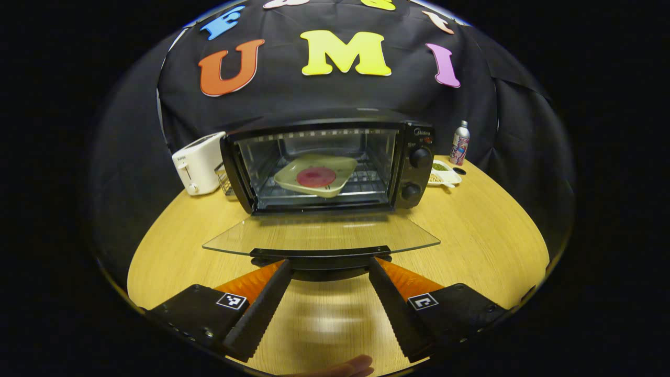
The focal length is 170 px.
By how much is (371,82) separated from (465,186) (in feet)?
1.635

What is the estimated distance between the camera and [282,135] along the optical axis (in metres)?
0.208

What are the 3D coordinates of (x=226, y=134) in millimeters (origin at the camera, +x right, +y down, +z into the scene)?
(-162, -99, 205)

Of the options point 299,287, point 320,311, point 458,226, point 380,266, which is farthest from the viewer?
point 458,226

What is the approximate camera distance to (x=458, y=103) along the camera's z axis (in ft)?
1.557

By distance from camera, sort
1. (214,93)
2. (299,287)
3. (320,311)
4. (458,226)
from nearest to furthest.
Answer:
(320,311), (299,287), (458,226), (214,93)

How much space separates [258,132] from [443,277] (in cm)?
36.2

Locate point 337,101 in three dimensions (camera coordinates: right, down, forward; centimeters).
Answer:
(1.9, -36.4, 51.4)

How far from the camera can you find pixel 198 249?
0.239 metres

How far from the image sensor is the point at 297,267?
0.142 meters

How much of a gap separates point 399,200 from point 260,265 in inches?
9.50

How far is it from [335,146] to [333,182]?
22.4 centimetres

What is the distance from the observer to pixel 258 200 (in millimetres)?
300

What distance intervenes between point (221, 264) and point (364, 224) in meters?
0.273

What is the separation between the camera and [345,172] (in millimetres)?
347

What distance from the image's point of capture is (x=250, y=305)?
0.223 feet

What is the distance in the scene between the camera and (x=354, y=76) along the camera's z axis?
1.499 feet

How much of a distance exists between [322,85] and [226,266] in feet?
2.101

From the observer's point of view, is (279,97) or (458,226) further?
(279,97)

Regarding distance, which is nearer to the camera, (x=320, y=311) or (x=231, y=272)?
(x=320, y=311)

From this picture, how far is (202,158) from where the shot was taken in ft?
1.114

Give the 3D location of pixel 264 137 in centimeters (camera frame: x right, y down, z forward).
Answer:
(-9.6, -8.6, 20.9)

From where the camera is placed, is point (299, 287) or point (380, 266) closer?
point (380, 266)
